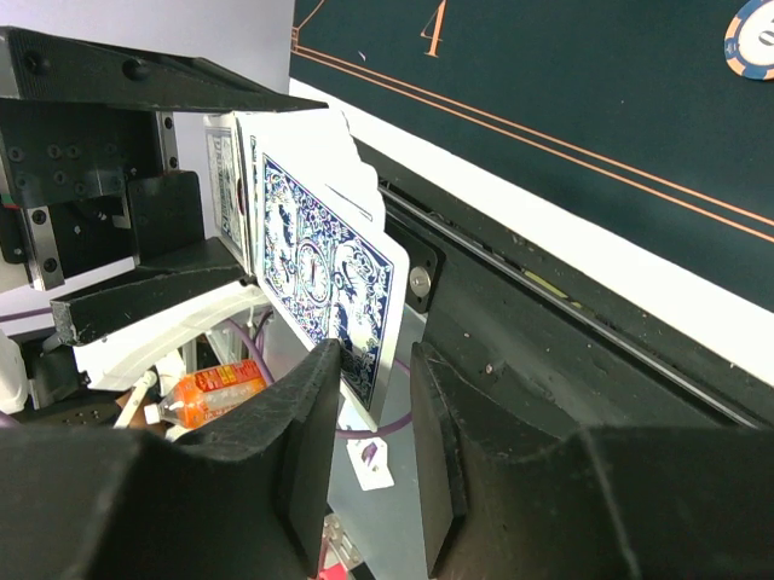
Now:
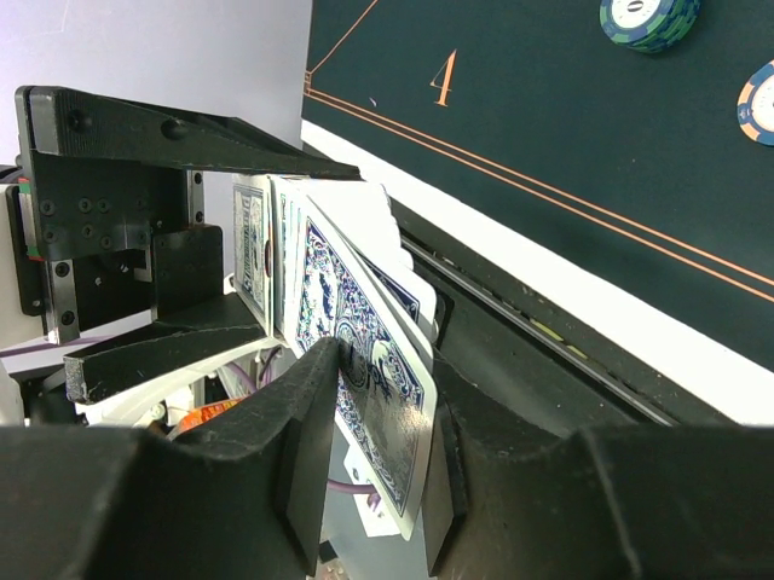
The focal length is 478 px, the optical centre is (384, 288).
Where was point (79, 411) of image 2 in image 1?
[75, 369]
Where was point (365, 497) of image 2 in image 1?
[359, 447]
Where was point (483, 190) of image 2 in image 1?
[473, 140]
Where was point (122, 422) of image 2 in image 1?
[119, 380]
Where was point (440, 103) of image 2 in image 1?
[431, 53]
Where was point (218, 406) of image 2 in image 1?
[212, 371]
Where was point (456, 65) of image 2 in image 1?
[446, 14]
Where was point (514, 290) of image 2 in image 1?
[504, 240]
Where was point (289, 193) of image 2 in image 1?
moved
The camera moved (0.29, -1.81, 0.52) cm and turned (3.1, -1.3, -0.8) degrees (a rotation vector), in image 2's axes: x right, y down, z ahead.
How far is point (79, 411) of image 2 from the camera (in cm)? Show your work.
Same point in image 1: (75, 369)
Lens distortion: small
Without the rotation = (75, 369) rotated by (-3.1, 1.3, 0.8) degrees = (86, 390)
Disparity in y = 390 - 411 = -21 px
Pixels from centre = 390 - 288 = 102 px
Depth = (focal length * move down - pixels from centre * move ahead) / disparity = (478 * (-1.81) - 102 * 0.52) / (-21) = (-865.18 - 53.04) / (-21) = -918.22 / (-21) = 43.7 cm
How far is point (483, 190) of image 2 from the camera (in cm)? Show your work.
Same point in image 1: (473, 140)
Lens distortion: small
Without the rotation = (473, 140) rotated by (-3.1, 1.3, 0.8) degrees = (485, 169)
Disparity in y = 169 - 190 = -21 px
Pixels from centre = 169 - 288 = -119 px
Depth = (focal length * move down - pixels from centre * move ahead) / disparity = (478 * (-1.81) - (-119) * 0.52) / (-21) = (-865.18 - (-61.88)) / (-21) = -803.3 / (-21) = 38.3 cm
